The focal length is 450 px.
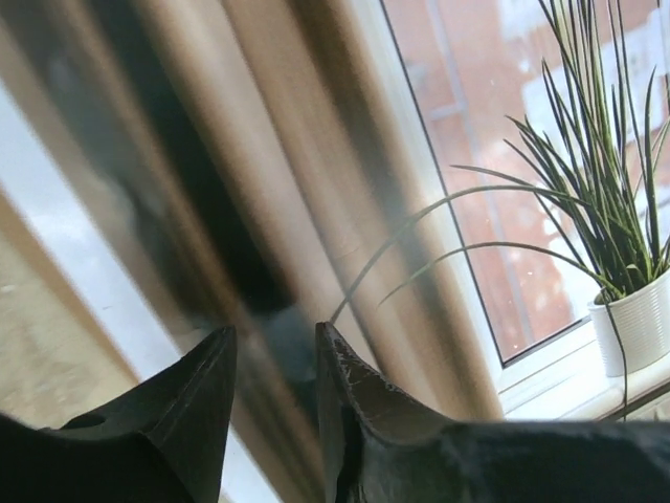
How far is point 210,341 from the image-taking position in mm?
119

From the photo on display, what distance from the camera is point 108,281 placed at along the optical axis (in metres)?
0.14

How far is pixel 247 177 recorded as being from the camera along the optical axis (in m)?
0.15

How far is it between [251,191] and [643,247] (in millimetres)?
171

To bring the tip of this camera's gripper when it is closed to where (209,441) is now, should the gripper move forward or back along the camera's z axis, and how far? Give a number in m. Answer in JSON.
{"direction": "back", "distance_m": 0.056}

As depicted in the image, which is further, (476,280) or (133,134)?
(476,280)

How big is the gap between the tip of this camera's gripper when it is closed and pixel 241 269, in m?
0.03

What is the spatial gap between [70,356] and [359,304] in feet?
0.35

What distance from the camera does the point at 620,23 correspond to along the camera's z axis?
0.552ft

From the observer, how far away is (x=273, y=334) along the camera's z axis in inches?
6.58

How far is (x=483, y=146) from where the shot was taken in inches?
6.63

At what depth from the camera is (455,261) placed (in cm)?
18.0

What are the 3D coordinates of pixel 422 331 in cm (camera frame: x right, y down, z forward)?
(3.5, 3.3, 18.5)

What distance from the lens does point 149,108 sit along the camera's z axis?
0.438ft

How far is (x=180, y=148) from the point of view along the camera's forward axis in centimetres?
13.9

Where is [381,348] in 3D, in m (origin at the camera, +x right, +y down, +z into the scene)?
(0.018, 0.039, 0.182)

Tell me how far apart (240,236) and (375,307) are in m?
0.06

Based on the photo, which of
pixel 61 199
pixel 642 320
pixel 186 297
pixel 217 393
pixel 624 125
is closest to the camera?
pixel 217 393

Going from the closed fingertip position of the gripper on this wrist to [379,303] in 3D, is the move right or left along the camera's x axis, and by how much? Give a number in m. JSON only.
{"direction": "right", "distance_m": 0.036}

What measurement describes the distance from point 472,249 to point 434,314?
0.03m

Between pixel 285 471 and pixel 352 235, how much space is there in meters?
0.10

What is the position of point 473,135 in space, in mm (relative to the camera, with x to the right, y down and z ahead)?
(49, -42, 166)

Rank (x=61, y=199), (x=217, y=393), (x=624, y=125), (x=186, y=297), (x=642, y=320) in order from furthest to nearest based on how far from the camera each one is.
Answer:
(x=642, y=320) → (x=624, y=125) → (x=186, y=297) → (x=61, y=199) → (x=217, y=393)

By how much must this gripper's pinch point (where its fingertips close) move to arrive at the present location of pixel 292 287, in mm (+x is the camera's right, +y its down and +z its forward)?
(4, -13, 17)

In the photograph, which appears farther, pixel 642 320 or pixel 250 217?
pixel 642 320

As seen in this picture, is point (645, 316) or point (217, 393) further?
point (645, 316)

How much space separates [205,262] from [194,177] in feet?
0.10
